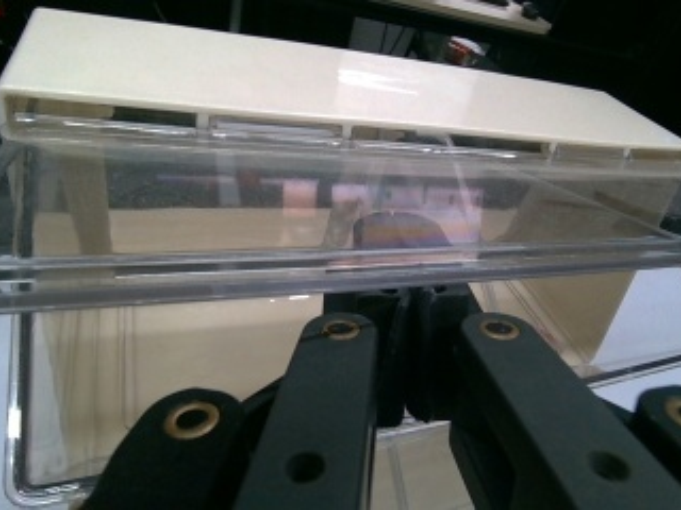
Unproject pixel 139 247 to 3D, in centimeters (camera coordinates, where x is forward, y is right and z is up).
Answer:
(7.5, -3.2, 0.1)

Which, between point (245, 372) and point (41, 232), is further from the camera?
point (245, 372)

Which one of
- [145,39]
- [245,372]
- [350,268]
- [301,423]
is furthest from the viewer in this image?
[245,372]

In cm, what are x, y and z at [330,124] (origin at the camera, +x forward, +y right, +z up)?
(13.8, -0.3, 3.9)

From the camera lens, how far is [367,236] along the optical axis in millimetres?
87

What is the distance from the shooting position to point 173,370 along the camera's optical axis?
204 millimetres

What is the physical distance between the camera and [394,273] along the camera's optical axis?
0.078 m

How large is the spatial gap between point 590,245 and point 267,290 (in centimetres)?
6.8

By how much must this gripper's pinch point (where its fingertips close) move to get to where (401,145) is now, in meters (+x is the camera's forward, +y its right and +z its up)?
(0.044, 0.006, 0.045)

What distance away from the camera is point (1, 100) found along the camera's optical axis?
0.108 m

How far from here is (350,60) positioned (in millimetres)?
185

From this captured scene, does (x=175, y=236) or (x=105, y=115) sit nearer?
(x=175, y=236)

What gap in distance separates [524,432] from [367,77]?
153 mm

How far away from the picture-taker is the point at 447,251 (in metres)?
0.086

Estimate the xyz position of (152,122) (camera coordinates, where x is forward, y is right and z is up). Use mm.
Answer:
(123, -49, 35)

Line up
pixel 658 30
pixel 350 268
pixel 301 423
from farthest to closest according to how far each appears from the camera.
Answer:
pixel 658 30 → pixel 350 268 → pixel 301 423

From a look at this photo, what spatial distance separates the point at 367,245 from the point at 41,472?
8.3 centimetres

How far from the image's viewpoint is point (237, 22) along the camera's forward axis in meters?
1.309

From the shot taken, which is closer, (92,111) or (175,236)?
(175,236)

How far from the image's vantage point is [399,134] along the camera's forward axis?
15.3 centimetres

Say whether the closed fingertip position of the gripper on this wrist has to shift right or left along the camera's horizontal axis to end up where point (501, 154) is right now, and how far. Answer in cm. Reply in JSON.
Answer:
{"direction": "right", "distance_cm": 4.6}

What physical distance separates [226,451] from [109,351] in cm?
17.3

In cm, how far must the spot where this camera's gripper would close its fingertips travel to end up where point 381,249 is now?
3.2

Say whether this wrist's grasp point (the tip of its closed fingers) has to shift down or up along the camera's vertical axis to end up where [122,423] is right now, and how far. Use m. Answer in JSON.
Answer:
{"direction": "down", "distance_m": 0.058}

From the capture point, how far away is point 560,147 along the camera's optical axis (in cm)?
17.9

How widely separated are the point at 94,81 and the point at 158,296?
8.5 centimetres

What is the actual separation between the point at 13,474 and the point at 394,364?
8.0 cm
